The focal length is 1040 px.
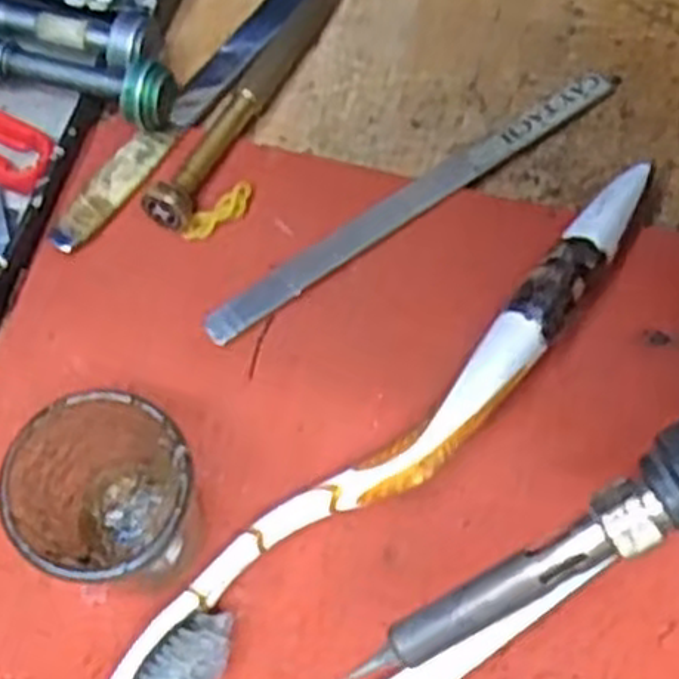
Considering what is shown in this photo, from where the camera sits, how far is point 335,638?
22.9 cm

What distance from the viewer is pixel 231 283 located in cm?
26.4

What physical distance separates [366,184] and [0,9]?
0.109 meters

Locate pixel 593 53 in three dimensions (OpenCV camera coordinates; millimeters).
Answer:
(71, -80, 293)

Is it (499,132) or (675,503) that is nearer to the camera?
(675,503)

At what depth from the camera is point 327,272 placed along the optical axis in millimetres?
262

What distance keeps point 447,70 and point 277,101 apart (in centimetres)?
4.9

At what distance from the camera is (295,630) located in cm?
22.9

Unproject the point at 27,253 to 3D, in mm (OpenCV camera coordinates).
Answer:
(-80, -22, 263)

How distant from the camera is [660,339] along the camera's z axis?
0.255 metres

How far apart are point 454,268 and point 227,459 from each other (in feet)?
0.245

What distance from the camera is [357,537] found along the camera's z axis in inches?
9.32

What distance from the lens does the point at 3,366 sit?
0.256m

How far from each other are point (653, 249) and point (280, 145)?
101 millimetres

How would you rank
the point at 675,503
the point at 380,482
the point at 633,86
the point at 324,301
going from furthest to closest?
the point at 633,86
the point at 324,301
the point at 380,482
the point at 675,503

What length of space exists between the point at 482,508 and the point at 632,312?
0.062m

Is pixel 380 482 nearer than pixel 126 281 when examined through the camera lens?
Yes

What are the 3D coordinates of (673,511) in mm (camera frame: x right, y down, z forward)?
(55, 28, 173)

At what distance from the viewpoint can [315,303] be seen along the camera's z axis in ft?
0.850

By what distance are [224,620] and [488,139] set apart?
14.5 centimetres

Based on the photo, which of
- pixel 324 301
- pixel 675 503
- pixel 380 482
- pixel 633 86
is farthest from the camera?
pixel 633 86

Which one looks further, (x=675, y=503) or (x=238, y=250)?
(x=238, y=250)

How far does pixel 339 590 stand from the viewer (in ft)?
0.764
